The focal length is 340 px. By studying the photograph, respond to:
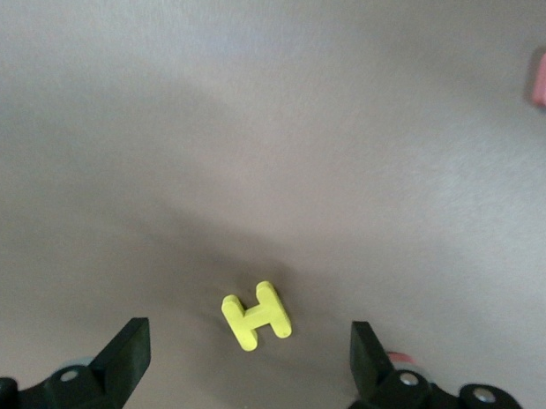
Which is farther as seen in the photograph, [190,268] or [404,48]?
[190,268]

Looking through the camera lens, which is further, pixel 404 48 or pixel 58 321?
pixel 58 321

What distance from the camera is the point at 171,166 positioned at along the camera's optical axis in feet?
0.556

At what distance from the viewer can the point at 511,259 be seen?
178 mm

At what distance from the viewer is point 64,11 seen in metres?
0.155

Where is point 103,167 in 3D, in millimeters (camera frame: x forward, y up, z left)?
(170, 19, 85)

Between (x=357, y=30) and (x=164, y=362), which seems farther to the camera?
(x=164, y=362)

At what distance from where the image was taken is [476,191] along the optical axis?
170mm

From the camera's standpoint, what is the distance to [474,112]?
16.2cm

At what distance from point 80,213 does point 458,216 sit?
0.194 metres

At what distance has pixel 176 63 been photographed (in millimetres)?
159

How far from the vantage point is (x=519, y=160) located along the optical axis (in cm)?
16.7

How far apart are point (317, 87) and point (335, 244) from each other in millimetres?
78

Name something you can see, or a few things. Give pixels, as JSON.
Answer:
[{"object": "red letter", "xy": [544, 78]}]

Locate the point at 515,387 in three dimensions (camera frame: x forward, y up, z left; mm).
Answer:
(195, -106, -140)

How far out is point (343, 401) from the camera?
198 millimetres

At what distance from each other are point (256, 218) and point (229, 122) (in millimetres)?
49

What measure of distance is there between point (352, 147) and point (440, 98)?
47 millimetres
